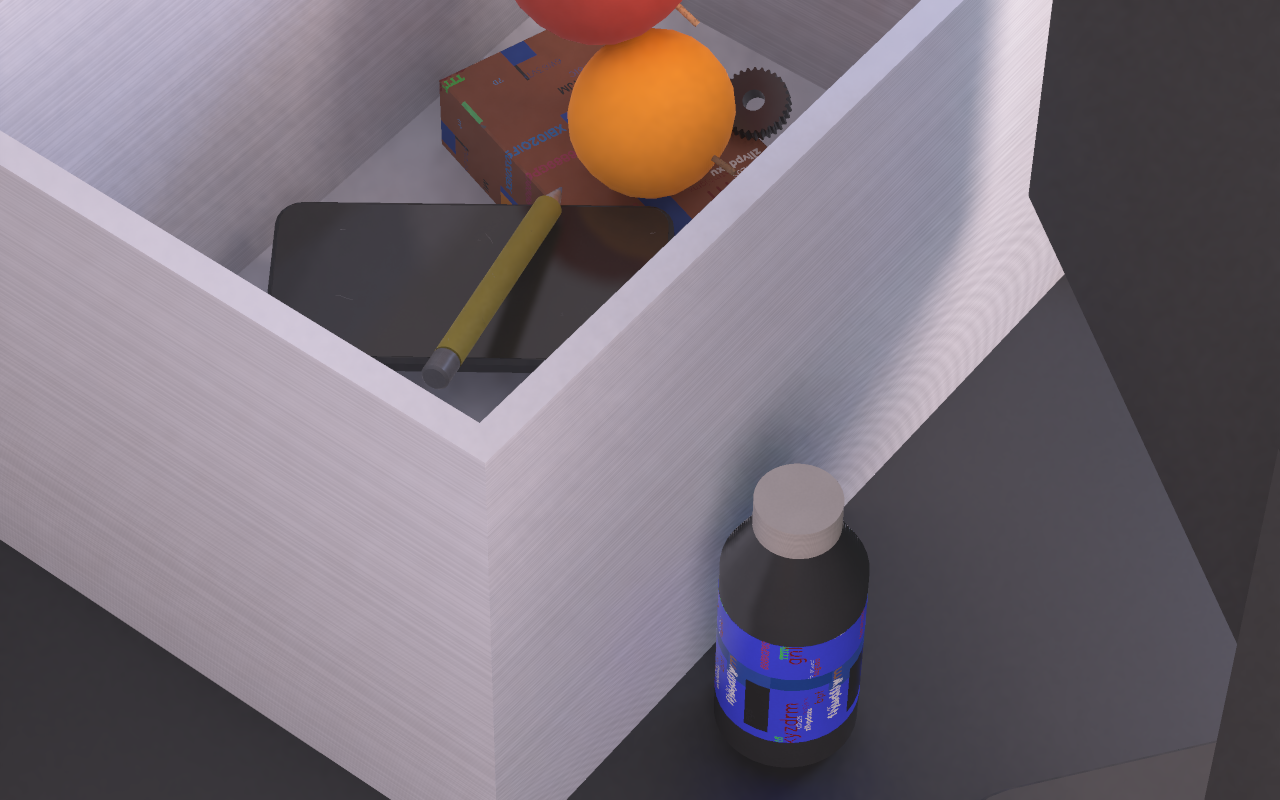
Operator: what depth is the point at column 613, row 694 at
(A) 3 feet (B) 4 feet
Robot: (B)
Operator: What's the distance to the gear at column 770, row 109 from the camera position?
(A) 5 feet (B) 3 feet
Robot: (A)
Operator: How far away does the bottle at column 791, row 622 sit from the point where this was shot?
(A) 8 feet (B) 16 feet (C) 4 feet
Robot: (C)
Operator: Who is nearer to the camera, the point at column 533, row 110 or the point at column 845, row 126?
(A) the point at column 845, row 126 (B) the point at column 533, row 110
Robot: (A)
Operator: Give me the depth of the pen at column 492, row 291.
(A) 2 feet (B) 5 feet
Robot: (B)
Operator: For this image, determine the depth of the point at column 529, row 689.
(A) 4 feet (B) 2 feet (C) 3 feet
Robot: (A)
